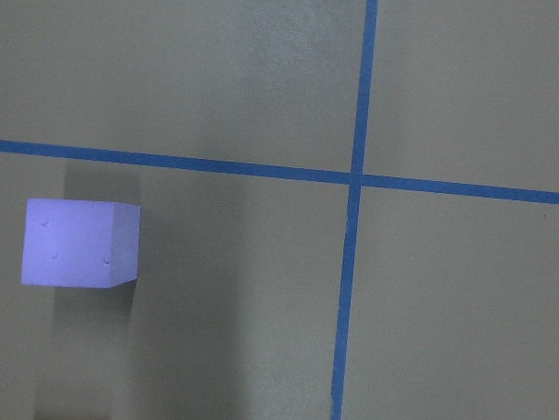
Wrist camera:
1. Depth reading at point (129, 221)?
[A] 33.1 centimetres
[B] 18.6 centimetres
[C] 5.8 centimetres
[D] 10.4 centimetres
[A]
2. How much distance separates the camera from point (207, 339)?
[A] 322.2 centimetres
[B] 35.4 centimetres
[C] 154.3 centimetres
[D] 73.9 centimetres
[B]
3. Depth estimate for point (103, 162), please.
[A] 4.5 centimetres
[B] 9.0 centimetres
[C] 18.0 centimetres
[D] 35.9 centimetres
[D]
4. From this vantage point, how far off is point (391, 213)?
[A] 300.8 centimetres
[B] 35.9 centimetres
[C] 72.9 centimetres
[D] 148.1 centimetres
[B]
